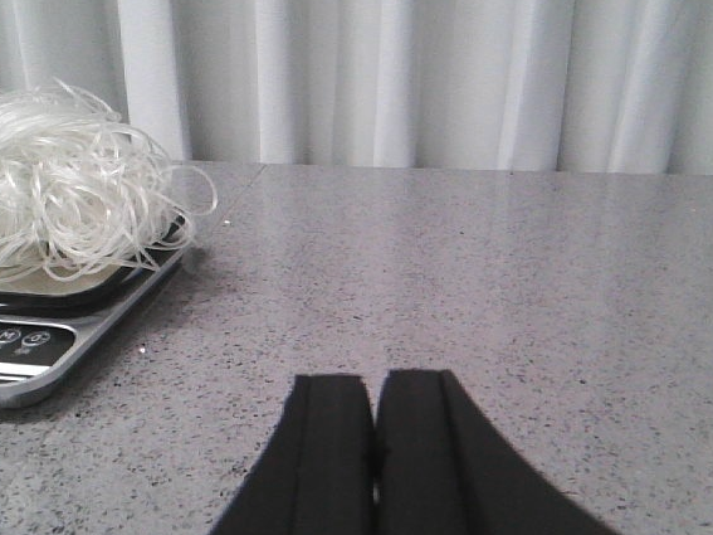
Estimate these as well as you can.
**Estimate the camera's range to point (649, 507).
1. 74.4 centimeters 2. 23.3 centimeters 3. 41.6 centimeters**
2

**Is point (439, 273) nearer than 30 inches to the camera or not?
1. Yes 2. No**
1

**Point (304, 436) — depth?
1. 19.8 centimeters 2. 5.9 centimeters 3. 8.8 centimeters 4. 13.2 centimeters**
3

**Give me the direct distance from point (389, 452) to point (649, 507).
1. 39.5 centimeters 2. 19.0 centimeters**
2

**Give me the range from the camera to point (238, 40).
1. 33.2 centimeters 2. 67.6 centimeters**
2

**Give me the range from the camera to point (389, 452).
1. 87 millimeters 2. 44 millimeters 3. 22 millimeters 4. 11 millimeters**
1

